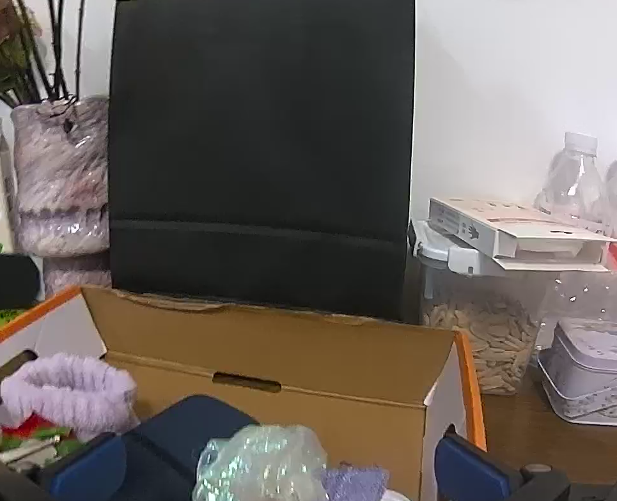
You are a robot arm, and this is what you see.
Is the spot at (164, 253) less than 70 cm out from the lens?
yes
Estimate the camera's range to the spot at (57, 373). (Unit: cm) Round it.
Maybe 28 cm.
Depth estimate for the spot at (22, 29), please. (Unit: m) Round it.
Depth: 0.33 m.
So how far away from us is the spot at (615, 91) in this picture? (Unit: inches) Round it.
15 in, roughly.
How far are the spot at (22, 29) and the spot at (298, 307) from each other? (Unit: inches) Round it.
My estimate is 13 in.
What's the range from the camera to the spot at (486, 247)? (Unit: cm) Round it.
The camera is 31 cm from the spot at (486, 247).
